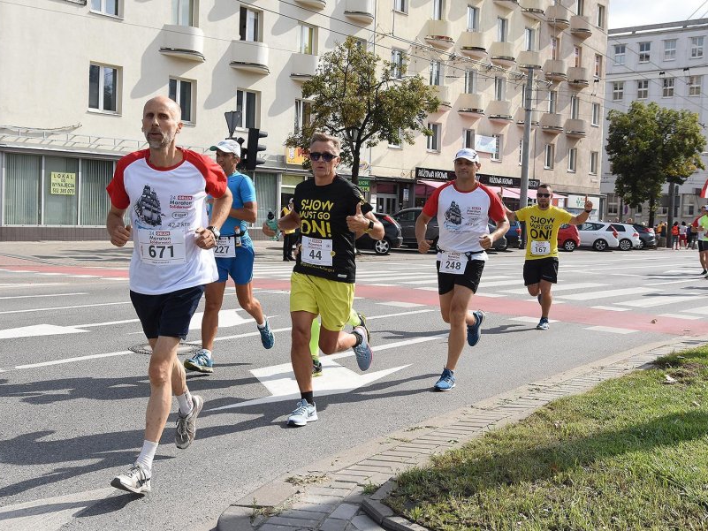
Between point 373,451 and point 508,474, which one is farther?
point 373,451

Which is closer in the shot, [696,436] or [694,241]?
[696,436]

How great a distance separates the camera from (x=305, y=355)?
5.98m

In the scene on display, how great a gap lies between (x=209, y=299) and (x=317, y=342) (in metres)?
1.08

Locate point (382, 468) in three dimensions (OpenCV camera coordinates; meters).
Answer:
(0.16, 1.12, 4.76)

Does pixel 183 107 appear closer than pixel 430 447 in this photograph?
No

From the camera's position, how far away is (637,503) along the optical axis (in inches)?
155

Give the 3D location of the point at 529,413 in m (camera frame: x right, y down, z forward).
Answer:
(1.25, 1.05, 6.14)

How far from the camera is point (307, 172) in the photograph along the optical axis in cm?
3677

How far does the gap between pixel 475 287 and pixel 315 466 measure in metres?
3.13

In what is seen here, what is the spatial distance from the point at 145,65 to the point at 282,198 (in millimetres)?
8469

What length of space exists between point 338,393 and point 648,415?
8.51 feet

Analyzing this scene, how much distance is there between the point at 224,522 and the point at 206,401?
2.76 m

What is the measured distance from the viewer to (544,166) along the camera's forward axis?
177 feet

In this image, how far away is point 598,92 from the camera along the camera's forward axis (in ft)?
197

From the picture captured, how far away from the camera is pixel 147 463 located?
4497mm

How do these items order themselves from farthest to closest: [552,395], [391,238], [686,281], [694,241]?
[694,241], [391,238], [686,281], [552,395]

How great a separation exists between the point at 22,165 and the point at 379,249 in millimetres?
12013

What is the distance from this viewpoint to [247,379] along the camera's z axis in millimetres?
7570

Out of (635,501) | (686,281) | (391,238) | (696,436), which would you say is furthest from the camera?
(391,238)

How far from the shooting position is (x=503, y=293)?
16.2 m

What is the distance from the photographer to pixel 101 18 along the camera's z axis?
28.9 metres

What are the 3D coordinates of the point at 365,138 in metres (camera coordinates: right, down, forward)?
(0.39, -4.31, 29.29)
